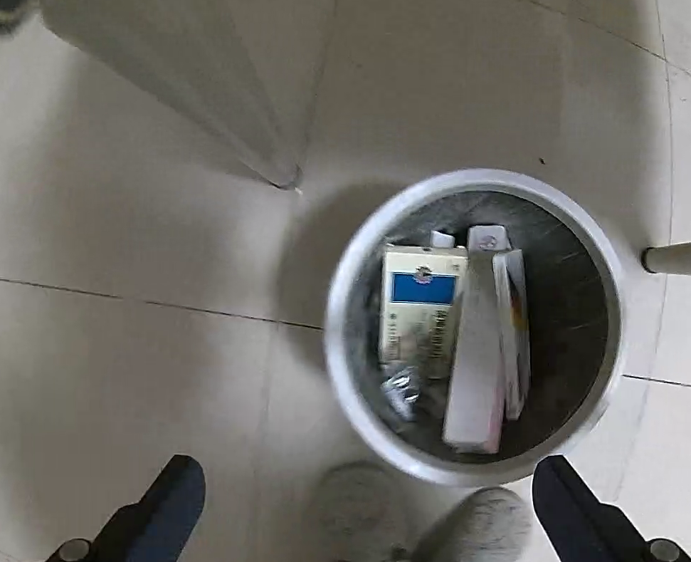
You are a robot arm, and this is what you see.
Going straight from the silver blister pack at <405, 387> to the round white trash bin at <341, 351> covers 81 millimeters.
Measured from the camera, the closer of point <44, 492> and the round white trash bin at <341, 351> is the round white trash bin at <341, 351>.
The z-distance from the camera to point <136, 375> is 557 millimeters.
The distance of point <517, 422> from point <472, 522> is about 271 millimeters.
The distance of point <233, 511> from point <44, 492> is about 362 millimeters.
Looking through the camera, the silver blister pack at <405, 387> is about 377 millimeters away.
